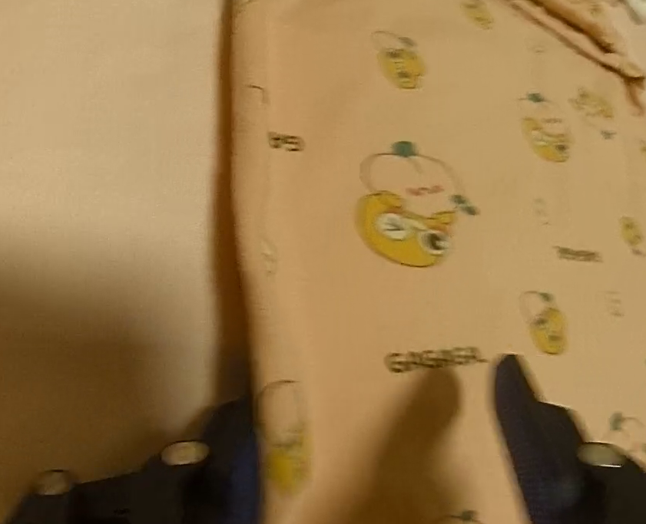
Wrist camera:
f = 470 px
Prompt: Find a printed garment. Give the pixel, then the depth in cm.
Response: column 440, row 149, 17cm

